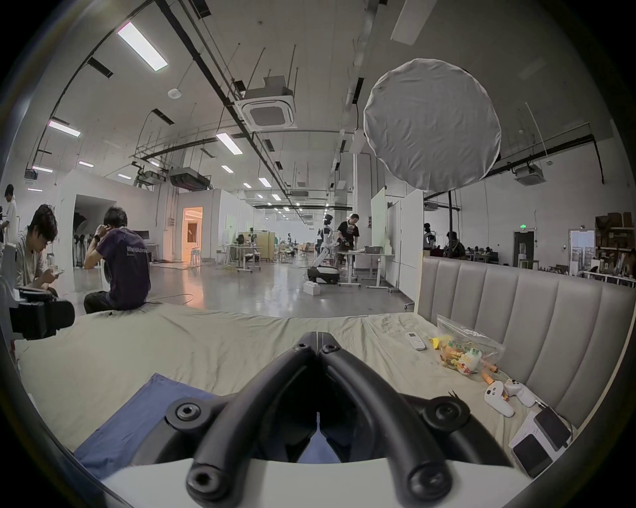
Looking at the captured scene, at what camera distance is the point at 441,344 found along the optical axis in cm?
50.9

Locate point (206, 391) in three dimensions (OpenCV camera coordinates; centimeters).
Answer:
(-31.1, 38.0, 36.7)

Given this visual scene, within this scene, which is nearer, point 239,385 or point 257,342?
point 239,385

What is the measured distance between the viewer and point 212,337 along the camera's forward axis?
0.679 metres

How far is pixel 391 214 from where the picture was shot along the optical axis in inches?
153.13

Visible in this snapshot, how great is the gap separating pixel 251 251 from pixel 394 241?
4908 mm

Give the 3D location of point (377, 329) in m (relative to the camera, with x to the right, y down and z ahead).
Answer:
(0.291, 0.371, 0.846)

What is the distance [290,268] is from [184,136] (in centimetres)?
589.3

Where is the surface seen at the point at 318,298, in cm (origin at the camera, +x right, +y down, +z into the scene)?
(0.1, 73.4, 302.0)

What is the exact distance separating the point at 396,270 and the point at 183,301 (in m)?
3.865

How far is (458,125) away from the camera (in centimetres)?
66.9

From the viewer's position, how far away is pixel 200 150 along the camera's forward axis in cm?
558.7

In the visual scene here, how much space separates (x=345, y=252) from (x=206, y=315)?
345.6 cm

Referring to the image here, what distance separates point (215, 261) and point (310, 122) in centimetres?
586.8

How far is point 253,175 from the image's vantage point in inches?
287.15

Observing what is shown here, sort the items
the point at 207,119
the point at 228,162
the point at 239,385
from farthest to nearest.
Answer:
the point at 228,162, the point at 207,119, the point at 239,385

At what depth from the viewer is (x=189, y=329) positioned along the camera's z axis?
27.69 inches

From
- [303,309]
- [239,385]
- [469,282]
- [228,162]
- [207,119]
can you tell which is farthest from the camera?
[228,162]

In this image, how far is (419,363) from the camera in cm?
52.8

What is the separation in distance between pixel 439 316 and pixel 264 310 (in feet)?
7.480

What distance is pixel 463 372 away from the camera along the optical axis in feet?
1.326

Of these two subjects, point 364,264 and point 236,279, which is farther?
point 364,264

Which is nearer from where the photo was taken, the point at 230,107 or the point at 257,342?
the point at 257,342
